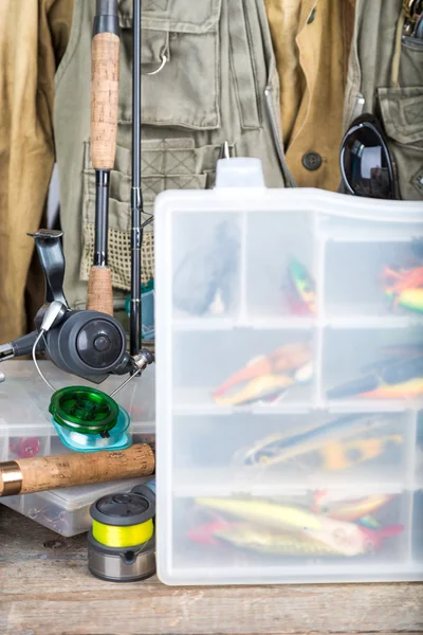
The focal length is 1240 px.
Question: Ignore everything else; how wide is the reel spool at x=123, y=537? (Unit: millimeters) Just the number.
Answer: 44

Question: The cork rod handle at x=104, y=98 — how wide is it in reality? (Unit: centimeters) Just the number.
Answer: 2.3

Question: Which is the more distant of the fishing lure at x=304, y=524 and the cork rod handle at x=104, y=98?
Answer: cork rod handle

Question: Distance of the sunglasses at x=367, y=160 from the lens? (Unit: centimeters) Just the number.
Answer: 111.2

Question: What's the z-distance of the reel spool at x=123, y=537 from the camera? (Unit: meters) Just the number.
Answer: 0.824

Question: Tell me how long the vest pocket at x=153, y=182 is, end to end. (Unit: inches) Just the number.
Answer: 6.3

